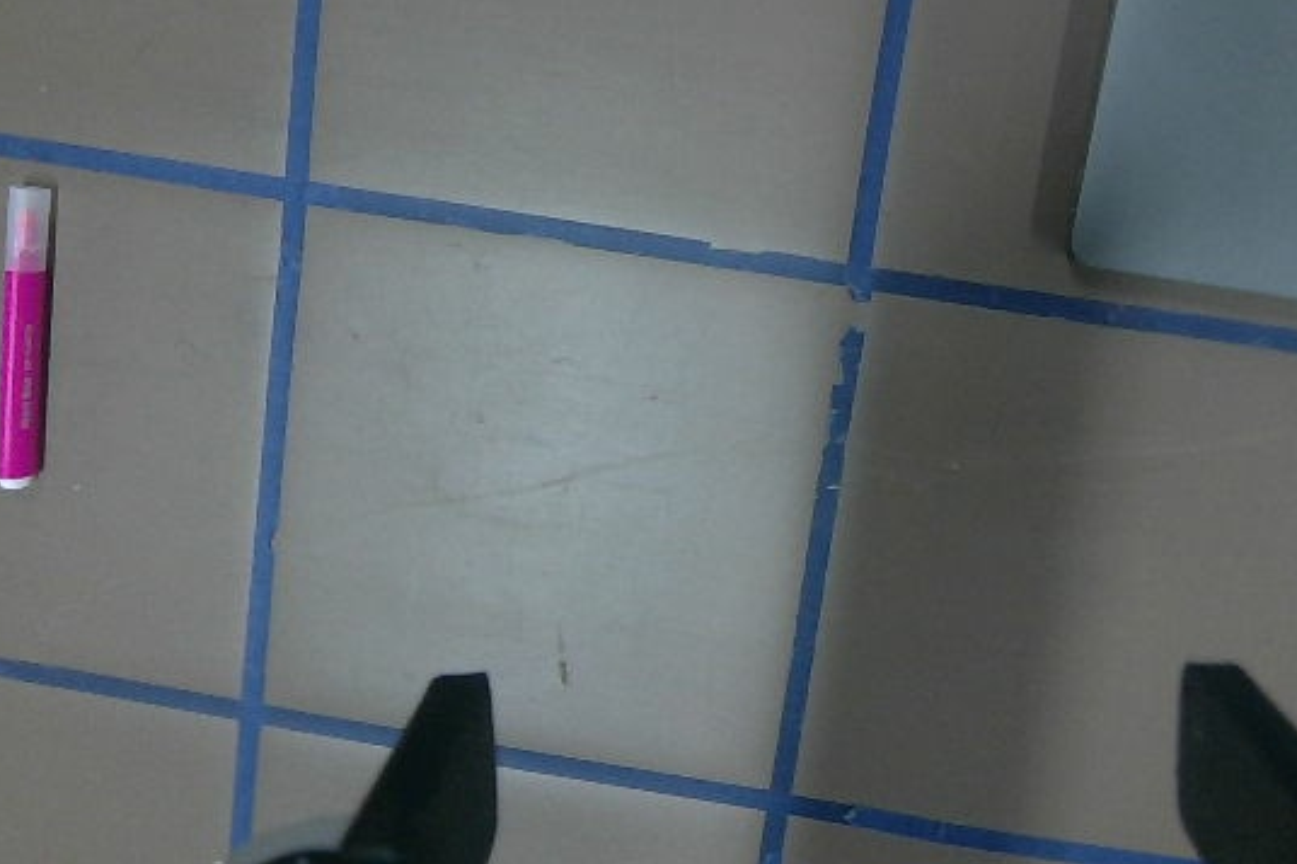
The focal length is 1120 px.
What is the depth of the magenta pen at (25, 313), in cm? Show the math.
Real size ≈ 13.3 cm
Edges: (17, 488), (31, 188)
Apparent size = √((31 − 17)² + (488 − 188)²) = 300 px
Distance from the camera = focal length × real size ÷ apparent size = 1120 × 13.3 ÷ 300 = 49.7 cm
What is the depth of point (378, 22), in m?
0.467
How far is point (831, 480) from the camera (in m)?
0.483
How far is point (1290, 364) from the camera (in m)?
0.464
